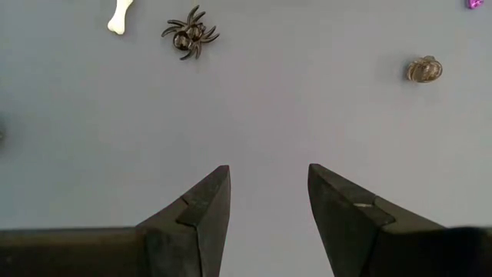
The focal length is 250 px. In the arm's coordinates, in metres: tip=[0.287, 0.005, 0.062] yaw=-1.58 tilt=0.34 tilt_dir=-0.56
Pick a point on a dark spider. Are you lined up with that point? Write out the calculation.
Dark spider: at (190, 35)
Spot straight below the gripper: (241, 158)
Gap right in the picture ≈ -0.034 m
Gap up in the picture ≈ 0.080 m
Picture right, in the arm's axes = (cos(yaw), sin(yaw)) = (cos(-1.58), sin(-1.58)) = (-0.009, -1.000)
Picture up, in the arm's axes = (-sin(yaw), cos(yaw)) = (1.000, -0.009)
Move = gap right · picture right + gap up · picture up = -0.034 · (-0.009, -1.000) + 0.080 · (1.000, -0.009) = (0.080, 0.033) m
Goal = tip + move = (0.287, 0.005) + (0.080, 0.033) = (0.367, 0.038) m
Distance to move = √(0.080² + 0.033²) = 0.087 m
Lined up (within 0.02 m)? 0.087 ≥ 0.02, so no
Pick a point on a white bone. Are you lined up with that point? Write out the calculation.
White bone: at (117, 22)
Spot straight below the gripper: (241, 158)
Gap right in the picture ≈ -0.076 m
Gap up in the picture ≈ 0.084 m
Picture right, in the arm's axes = (cos(yaw), sin(yaw)) = (cos(-1.58), sin(-1.58)) = (-0.009, -1.000)
Picture up, in the arm's axes = (-sin(yaw), cos(yaw)) = (1.000, -0.009)
Move = gap right · picture right + gap up · picture up = -0.076 · (-0.009, -1.000) + 0.084 · (1.000, -0.009) = (0.085, 0.075) m
Goal = tip + move = (0.287, 0.005) + (0.085, 0.075) = (0.372, 0.080) m
Distance to move = √(0.085² + 0.075²) = 0.113 m
Lined up (within 0.02 m)? 0.113 ≥ 0.02, so no
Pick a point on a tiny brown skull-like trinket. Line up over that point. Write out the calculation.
Tiny brown skull-like trinket: at (424, 71)
Spot straight below the gripper: (241, 158)
Gap right in the picture ≈ 0.136 m
Gap up in the picture ≈ 0.063 m
Picture right, in the arm's axes = (cos(yaw), sin(yaw)) = (cos(-1.58), sin(-1.58)) = (-0.009, -1.000)
Picture up, in the arm's axes = (-sin(yaw), cos(yaw)) = (1.000, -0.009)
Move = gap right · picture right + gap up · picture up = 0.136 · (-0.009, -1.000) + 0.063 · (1.000, -0.009) = (0.062, -0.137) m
Goal = tip + move = (0.287, 0.005) + (0.062, -0.137) = (0.349, -0.132) m
Distance to move = √(0.062² + (-0.137)²) = 0.150 m
Lined up already (within 0.02 m)? 0.150 ≥ 0.02, so no
